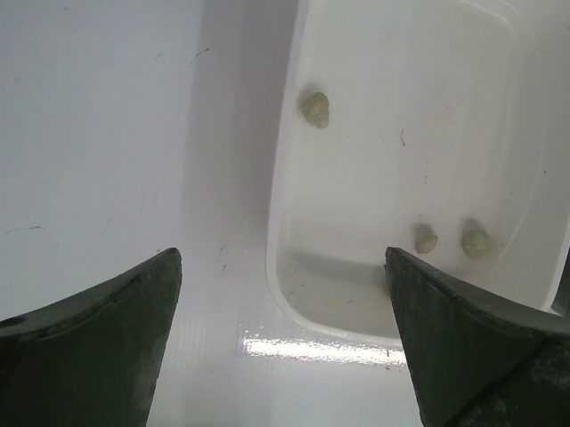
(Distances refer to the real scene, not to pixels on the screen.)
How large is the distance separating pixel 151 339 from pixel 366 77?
31.9 centimetres

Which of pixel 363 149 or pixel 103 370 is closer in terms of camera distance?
pixel 103 370

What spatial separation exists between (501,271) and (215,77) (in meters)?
0.355

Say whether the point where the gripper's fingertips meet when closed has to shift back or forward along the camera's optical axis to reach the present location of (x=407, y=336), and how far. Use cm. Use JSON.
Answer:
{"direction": "back", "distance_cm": 2.6}

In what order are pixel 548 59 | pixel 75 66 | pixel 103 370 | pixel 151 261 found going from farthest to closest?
1. pixel 548 59
2. pixel 75 66
3. pixel 151 261
4. pixel 103 370

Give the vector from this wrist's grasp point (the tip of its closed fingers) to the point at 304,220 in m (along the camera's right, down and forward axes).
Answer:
(0.019, -0.012, 0.205)

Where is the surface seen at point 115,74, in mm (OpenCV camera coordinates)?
(-158, -129, 315)

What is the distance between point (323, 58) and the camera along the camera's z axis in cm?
34.0

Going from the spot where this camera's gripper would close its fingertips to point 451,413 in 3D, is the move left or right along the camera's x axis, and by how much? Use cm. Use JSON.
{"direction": "right", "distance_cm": 4.6}

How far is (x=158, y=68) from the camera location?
1.051 ft

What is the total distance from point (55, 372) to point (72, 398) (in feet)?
0.034

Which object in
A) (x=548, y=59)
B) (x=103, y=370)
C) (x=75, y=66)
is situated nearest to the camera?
(x=103, y=370)

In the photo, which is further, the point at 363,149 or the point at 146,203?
the point at 363,149

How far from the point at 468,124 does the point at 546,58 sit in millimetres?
99

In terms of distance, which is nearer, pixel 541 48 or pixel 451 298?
pixel 451 298

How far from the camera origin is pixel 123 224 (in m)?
0.330

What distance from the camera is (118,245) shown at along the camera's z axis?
331mm

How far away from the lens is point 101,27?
0.310 metres

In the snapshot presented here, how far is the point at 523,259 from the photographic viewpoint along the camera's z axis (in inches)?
13.63

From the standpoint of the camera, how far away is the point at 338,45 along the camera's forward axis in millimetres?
341

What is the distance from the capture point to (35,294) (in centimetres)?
32.4

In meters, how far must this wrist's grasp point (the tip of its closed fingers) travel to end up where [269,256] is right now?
0.126

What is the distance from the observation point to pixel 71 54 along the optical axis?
0.309 meters

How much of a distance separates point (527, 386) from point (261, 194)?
0.295m

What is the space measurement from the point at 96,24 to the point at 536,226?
0.459 metres

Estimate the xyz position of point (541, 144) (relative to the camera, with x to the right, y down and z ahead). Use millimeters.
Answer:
(262, -72, 352)

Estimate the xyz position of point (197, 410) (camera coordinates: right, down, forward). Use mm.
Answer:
(-95, 206, 360)
